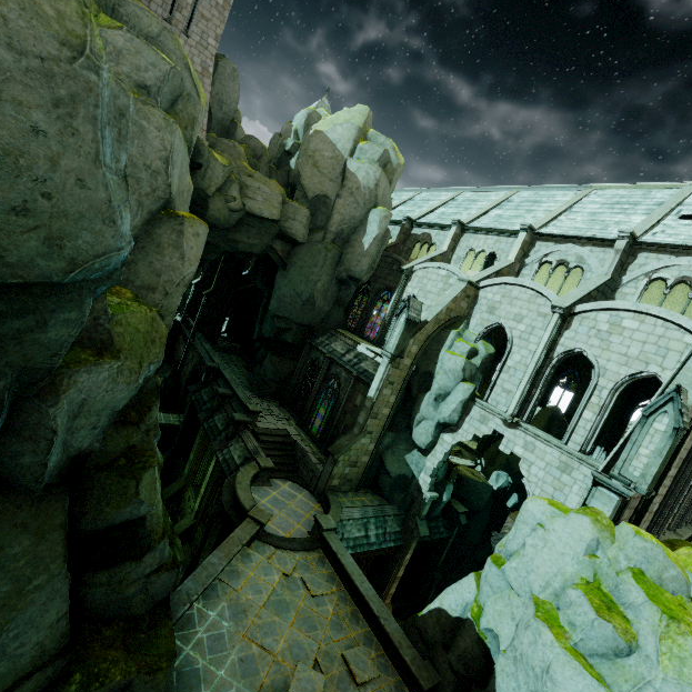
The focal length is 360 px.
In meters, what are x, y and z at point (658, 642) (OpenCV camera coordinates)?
(7.41, 7.03, 8.46)

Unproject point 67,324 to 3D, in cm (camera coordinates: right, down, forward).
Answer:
(-495, -38, 635)

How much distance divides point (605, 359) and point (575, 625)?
11363 millimetres

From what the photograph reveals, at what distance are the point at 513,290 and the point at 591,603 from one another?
15384 mm

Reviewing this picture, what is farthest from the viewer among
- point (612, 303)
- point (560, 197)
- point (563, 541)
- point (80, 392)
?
point (560, 197)

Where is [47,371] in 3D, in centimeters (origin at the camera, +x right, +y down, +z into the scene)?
(-561, 47, 673)

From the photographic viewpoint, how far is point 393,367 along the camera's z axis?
67.9ft

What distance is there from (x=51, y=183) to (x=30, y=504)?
7037mm

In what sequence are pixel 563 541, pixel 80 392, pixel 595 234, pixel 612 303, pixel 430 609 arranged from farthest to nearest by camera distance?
pixel 595 234
pixel 612 303
pixel 430 609
pixel 563 541
pixel 80 392

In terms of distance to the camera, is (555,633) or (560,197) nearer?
(555,633)

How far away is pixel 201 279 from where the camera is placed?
41.9 metres

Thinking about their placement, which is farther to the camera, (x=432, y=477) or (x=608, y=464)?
(x=432, y=477)

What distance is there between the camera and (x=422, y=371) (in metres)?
21.9

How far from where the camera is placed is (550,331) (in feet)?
58.8

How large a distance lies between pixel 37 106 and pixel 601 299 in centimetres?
2339

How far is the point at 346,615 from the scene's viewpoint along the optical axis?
14.3m

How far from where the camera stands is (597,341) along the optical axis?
16837 mm

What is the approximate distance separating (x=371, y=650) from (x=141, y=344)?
1356 cm

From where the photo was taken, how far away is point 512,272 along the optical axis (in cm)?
2411

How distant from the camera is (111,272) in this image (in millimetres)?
6528

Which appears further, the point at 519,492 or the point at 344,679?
the point at 519,492

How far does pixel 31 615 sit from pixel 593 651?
13380 millimetres

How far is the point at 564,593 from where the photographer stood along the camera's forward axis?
10.4 metres
